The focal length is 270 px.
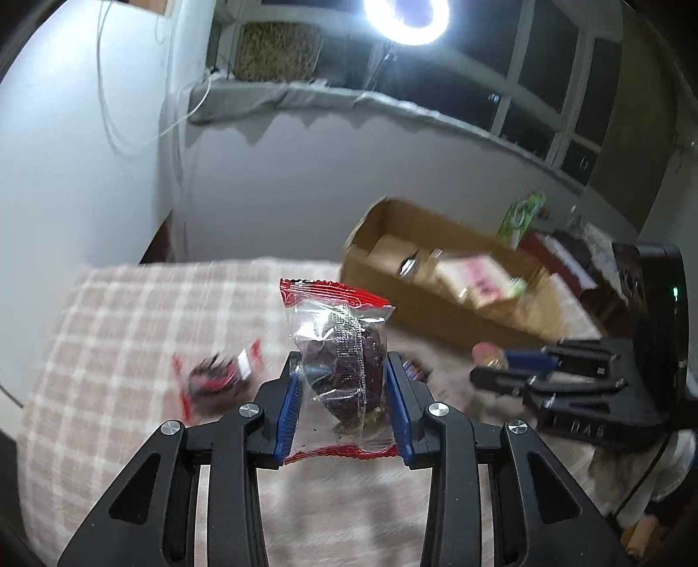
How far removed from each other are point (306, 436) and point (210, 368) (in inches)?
4.08

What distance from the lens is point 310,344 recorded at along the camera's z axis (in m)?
0.095

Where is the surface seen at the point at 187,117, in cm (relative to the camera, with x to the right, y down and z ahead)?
(-35.7, -39.6, 44.1)

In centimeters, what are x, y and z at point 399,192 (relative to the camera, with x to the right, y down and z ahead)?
(15.6, -27.7, 71.8)

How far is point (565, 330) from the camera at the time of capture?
0.215m

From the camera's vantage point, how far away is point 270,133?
0.539m

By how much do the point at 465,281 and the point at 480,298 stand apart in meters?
0.025

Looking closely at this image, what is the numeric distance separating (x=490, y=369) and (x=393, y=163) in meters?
0.634

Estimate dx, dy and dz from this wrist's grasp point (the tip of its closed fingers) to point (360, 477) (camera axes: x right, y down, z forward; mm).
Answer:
(11, 96, 24)

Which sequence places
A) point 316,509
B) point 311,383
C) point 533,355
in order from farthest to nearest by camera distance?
point 533,355 → point 316,509 → point 311,383

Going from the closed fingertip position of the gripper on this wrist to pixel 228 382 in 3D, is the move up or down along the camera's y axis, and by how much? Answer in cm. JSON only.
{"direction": "down", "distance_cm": 2.8}

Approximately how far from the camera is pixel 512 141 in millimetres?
1366

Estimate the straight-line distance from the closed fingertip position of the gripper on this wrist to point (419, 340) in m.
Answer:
0.150

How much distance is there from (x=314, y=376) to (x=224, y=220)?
68.8cm

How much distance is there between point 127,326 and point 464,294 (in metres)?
0.343

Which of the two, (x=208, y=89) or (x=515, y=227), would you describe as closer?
(x=208, y=89)

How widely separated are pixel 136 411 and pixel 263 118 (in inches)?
24.10

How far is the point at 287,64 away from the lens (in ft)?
2.826

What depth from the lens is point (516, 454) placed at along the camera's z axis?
52mm

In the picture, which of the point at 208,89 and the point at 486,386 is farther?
the point at 208,89

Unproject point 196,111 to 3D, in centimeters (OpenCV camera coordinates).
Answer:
(-33.3, -40.5, 44.0)

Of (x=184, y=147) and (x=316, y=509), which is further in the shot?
(x=184, y=147)

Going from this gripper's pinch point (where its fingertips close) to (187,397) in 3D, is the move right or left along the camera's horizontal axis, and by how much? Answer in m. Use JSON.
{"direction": "left", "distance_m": 0.110}

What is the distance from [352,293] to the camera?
119mm

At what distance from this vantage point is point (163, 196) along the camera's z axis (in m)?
0.524

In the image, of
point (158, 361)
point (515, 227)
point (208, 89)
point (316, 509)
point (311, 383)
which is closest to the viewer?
point (311, 383)

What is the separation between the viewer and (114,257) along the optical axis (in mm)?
332
